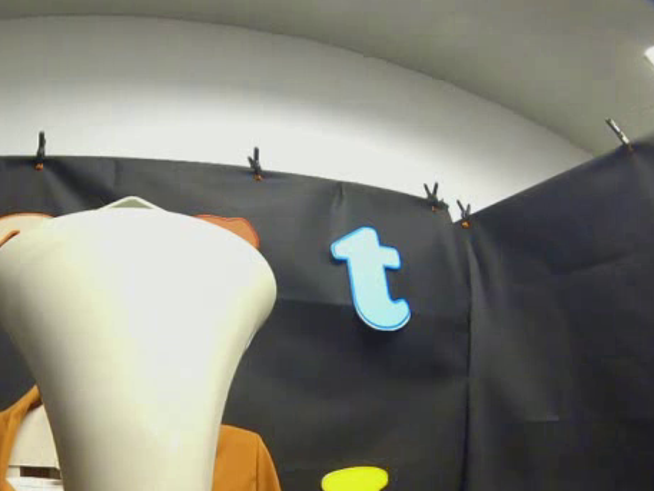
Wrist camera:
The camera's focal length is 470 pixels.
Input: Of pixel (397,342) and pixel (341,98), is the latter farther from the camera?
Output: Yes.
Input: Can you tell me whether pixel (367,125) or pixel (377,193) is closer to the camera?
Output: pixel (377,193)
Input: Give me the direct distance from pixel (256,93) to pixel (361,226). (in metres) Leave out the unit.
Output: 0.58
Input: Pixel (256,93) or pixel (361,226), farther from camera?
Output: pixel (256,93)
